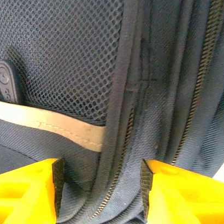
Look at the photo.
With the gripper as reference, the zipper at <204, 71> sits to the right.
